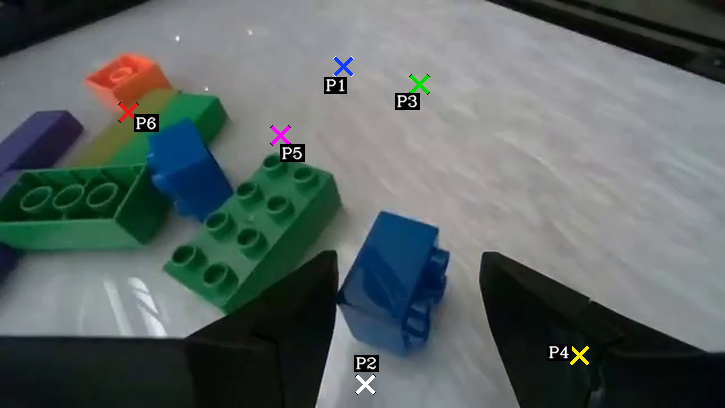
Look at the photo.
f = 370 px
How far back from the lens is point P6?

20.2 centimetres

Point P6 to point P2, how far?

19.2 centimetres

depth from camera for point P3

20.9 centimetres

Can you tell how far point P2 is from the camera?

11.5 centimetres

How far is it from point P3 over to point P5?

8.4 centimetres

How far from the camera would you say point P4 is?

6.1 centimetres

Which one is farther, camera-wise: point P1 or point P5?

Point P1

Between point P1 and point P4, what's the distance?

21.0 centimetres

